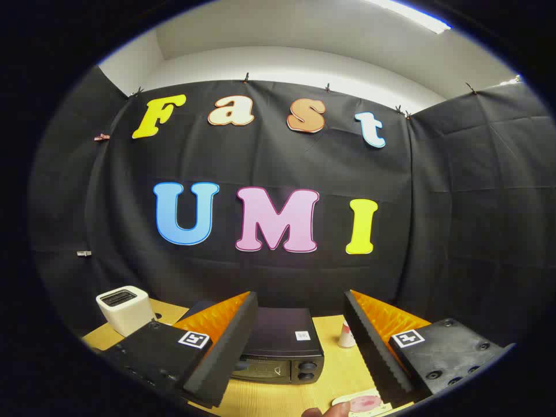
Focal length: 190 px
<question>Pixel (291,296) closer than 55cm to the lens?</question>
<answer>Nope.</answer>
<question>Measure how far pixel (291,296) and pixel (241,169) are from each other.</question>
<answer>70.3cm.</answer>
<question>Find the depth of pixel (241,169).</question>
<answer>83.2cm.</answer>
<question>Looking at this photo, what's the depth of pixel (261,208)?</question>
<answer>82.1cm.</answer>
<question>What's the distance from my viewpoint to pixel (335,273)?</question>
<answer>81.6cm.</answer>
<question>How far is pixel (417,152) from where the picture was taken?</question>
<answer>87.4cm.</answer>
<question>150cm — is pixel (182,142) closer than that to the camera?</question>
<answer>Yep.</answer>
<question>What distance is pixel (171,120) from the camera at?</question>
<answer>82.1cm.</answer>
